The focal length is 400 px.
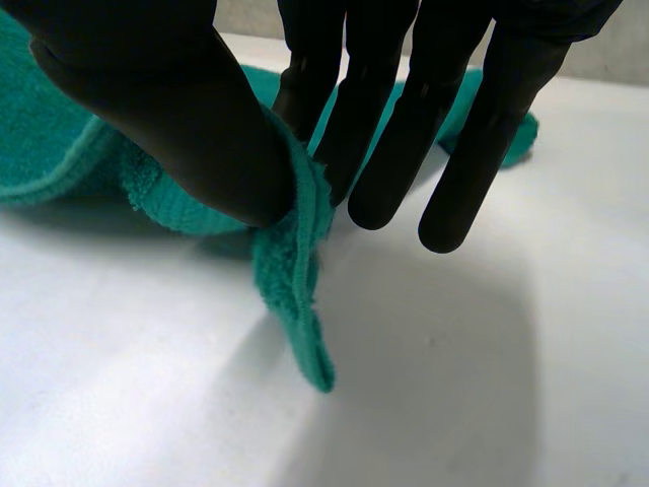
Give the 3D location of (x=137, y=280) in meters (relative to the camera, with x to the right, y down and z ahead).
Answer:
(-0.078, 0.017, 0.169)

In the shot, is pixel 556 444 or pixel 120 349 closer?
pixel 556 444

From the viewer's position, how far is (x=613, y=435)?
0.12 meters

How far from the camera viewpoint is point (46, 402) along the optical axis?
0.12 m

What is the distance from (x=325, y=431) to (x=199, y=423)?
3.7 centimetres

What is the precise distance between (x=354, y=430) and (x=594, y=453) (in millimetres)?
70

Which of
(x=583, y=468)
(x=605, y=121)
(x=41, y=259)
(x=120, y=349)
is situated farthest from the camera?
(x=605, y=121)

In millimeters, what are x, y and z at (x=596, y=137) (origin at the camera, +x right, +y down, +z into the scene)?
(231, -86, 332)

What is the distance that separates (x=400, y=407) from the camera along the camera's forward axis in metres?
0.12

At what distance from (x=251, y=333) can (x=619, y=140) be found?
0.35 metres

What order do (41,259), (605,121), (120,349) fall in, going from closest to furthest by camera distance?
(120,349), (41,259), (605,121)

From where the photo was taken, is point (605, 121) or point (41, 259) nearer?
point (41, 259)

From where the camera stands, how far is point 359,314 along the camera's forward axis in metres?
0.16

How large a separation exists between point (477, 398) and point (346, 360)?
4.4 centimetres

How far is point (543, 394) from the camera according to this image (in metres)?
0.13

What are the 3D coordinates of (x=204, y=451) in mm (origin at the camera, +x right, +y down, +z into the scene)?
(-32, 59, 110)

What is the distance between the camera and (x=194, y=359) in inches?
5.39

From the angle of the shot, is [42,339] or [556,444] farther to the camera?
[42,339]

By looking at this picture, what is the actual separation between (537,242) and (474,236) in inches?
1.26

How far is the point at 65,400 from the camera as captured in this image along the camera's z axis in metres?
0.12

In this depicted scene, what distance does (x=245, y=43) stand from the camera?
2.127ft

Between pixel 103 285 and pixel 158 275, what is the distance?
0.02 m

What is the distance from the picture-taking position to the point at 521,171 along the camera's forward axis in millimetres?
270
